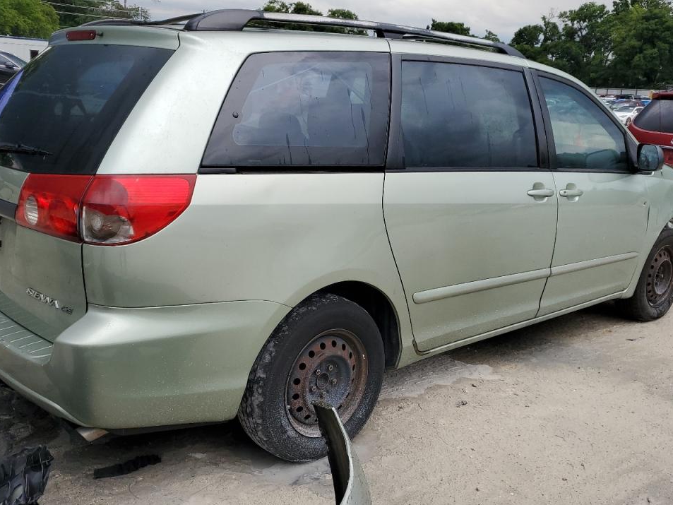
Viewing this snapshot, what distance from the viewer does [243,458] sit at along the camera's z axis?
300 centimetres

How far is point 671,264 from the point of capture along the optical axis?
5.13m

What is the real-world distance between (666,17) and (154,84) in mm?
85958

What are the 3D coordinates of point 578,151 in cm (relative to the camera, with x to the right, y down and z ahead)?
(141, -59, 404)

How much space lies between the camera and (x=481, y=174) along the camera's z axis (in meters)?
3.41

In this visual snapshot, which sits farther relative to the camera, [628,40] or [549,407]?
[628,40]

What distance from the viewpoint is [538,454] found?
3.14m

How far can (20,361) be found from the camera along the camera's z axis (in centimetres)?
252

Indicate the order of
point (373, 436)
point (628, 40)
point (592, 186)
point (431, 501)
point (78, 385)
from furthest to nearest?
1. point (628, 40)
2. point (592, 186)
3. point (373, 436)
4. point (431, 501)
5. point (78, 385)

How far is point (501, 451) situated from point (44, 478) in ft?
6.23

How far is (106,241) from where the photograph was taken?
2.30 metres

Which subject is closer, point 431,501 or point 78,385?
point 78,385

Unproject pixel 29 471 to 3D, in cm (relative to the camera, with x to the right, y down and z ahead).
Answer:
(-95, 68, 221)

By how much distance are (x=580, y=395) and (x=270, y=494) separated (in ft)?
6.28

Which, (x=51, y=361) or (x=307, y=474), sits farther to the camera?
(x=307, y=474)

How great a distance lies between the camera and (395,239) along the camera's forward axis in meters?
2.99

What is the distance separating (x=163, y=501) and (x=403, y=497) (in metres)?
0.92

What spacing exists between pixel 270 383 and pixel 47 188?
105cm

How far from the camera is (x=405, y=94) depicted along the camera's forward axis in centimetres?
314

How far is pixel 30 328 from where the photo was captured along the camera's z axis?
8.53 ft

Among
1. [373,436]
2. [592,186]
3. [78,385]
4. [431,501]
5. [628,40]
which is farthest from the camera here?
[628,40]

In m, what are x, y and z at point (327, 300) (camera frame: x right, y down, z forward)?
(-0.04, 0.19, 2.82)

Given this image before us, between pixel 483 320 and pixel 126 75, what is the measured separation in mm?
2087
